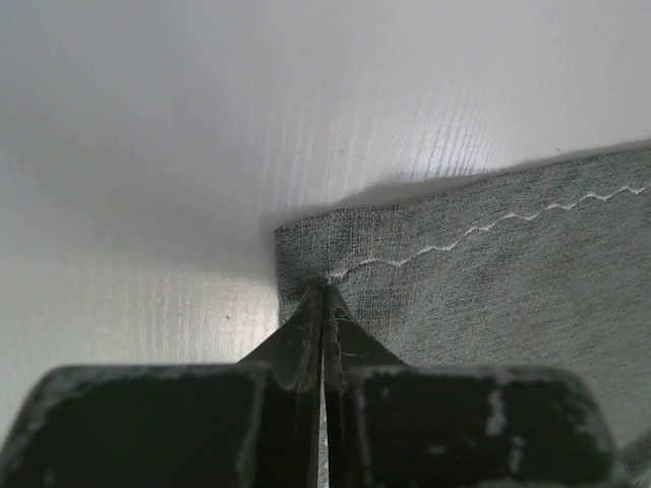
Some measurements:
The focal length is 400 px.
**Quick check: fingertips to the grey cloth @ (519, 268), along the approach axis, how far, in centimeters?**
approximately 2.9 cm

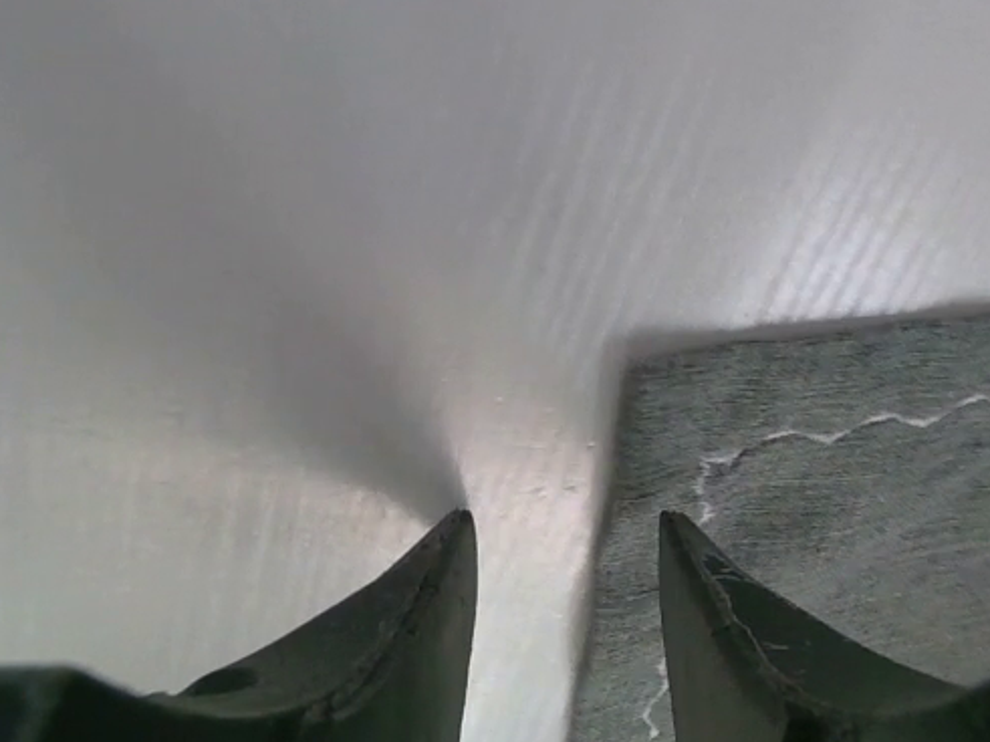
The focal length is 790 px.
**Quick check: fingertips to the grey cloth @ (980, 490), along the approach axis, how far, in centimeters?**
approximately 3.0 cm

